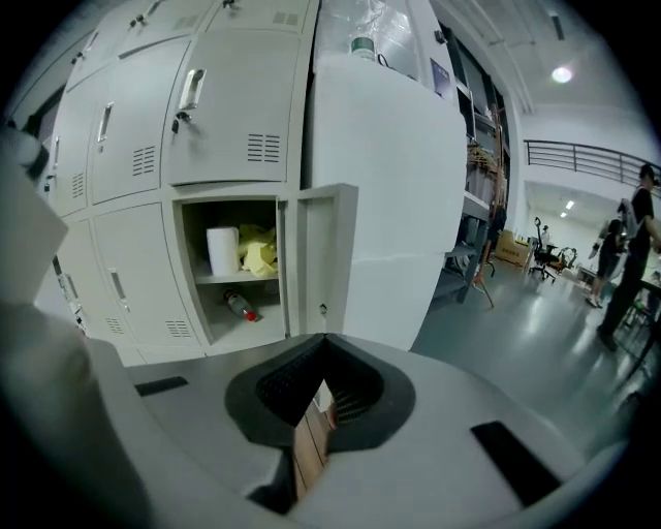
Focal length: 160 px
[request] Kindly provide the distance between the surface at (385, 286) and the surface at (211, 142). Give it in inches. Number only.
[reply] 21.5
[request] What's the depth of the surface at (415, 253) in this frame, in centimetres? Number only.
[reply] 42.5
